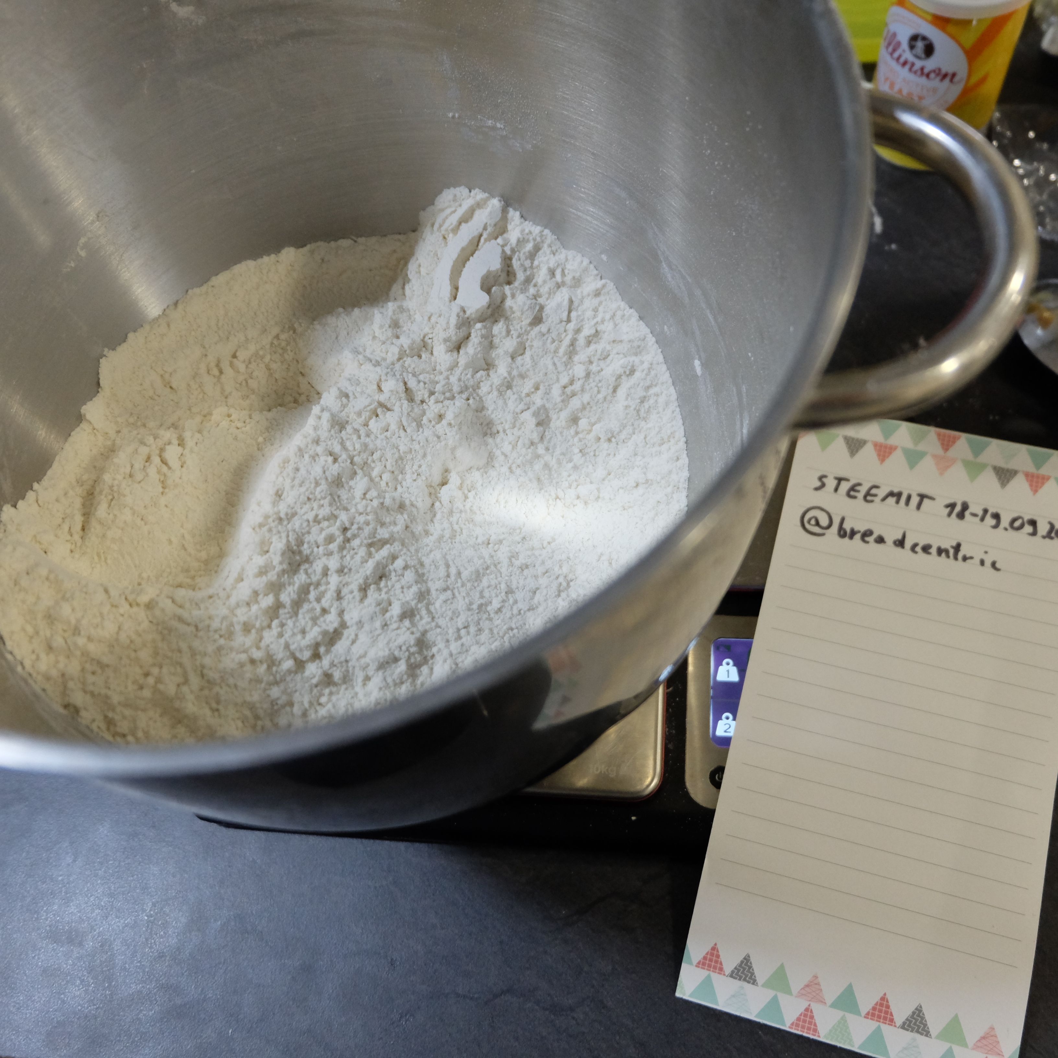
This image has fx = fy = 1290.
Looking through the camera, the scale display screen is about 49 cm away.
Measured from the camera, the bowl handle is 37 cm away.
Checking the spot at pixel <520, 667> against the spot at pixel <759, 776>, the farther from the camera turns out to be the spot at pixel <759, 776>.
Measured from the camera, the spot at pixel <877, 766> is 47 cm away.
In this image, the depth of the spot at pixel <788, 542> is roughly 51 cm.
